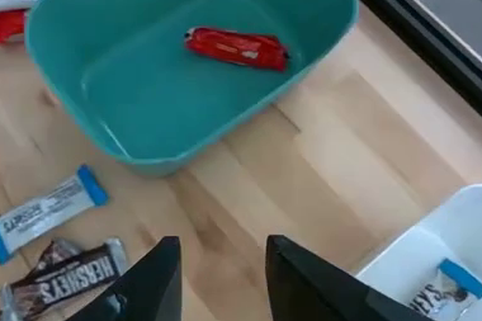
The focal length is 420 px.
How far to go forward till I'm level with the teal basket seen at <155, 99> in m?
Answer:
0.246 meters
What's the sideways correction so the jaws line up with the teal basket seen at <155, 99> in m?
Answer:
left 0.043 meters
